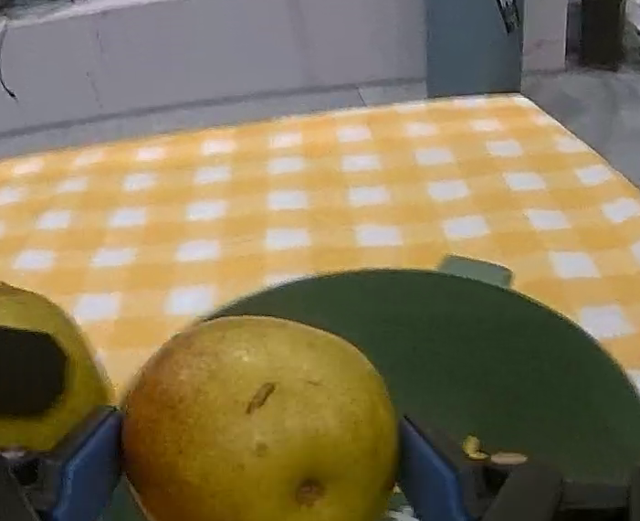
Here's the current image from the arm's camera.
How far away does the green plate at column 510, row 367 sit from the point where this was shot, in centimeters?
about 28.6cm
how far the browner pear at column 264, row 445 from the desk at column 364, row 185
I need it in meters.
about 0.447m
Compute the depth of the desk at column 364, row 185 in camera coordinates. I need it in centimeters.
about 54.7cm
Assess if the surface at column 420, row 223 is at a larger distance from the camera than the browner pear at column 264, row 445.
yep
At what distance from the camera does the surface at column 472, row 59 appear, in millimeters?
about 1607mm
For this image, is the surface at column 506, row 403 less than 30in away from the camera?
yep
